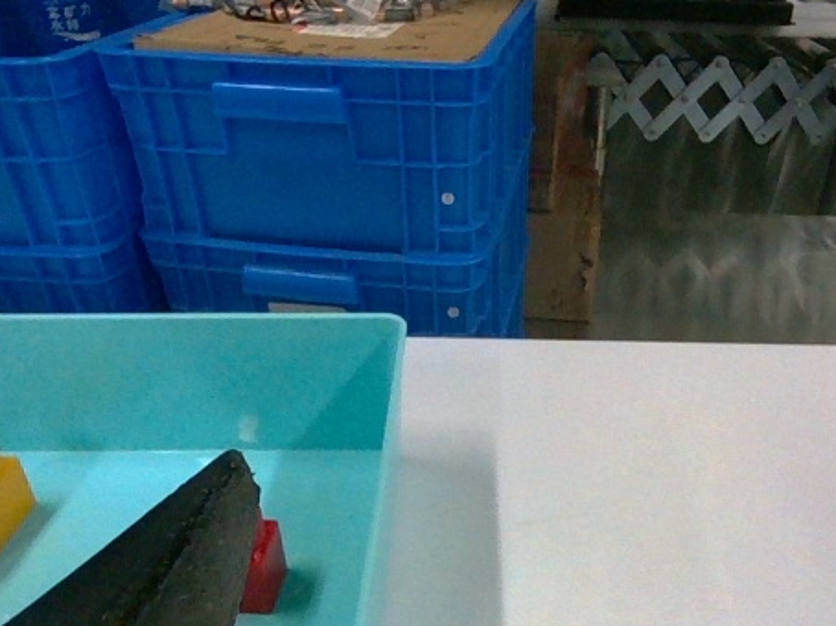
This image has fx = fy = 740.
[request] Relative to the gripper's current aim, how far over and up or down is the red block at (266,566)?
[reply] 4.6 inches to the left / 8.1 inches down
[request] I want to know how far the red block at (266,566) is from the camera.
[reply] 14.3 inches
